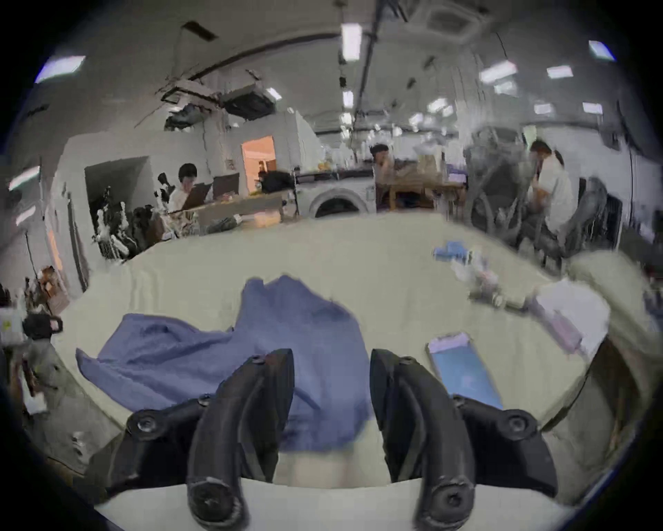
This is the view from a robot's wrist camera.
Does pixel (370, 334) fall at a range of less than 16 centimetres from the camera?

No

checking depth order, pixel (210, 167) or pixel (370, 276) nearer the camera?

Pixel (370, 276)

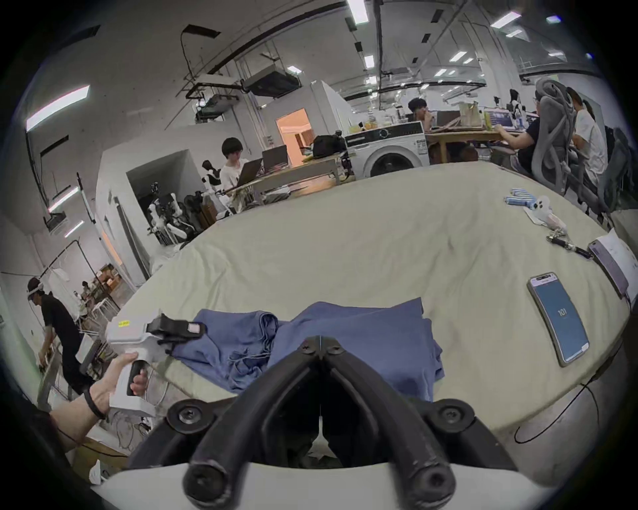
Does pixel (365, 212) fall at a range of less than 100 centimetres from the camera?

Yes

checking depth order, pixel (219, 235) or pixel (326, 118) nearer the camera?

Pixel (219, 235)

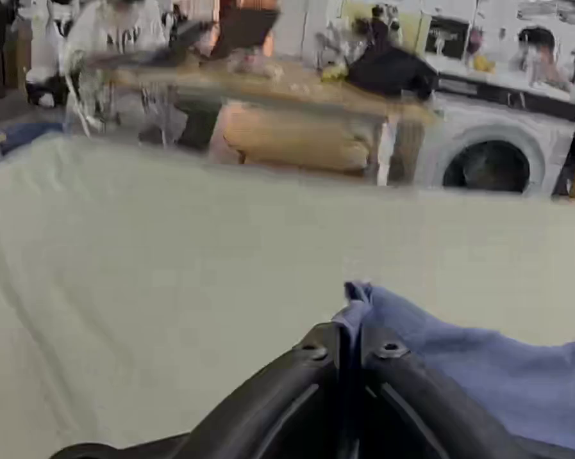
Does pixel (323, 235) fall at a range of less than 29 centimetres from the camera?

No

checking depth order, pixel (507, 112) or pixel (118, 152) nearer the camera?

Pixel (118, 152)

